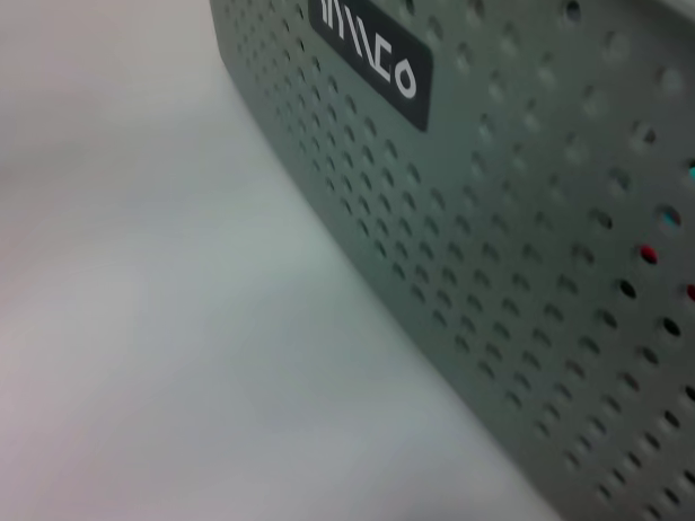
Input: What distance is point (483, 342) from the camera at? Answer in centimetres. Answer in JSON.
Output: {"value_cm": 17.5}
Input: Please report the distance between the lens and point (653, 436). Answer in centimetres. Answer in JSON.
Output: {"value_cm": 13.5}
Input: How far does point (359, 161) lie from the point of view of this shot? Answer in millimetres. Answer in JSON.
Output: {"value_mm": 194}
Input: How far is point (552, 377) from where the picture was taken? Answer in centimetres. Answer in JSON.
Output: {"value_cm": 15.5}
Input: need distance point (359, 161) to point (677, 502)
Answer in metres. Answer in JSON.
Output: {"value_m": 0.114}
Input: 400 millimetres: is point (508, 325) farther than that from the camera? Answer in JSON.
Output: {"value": false}
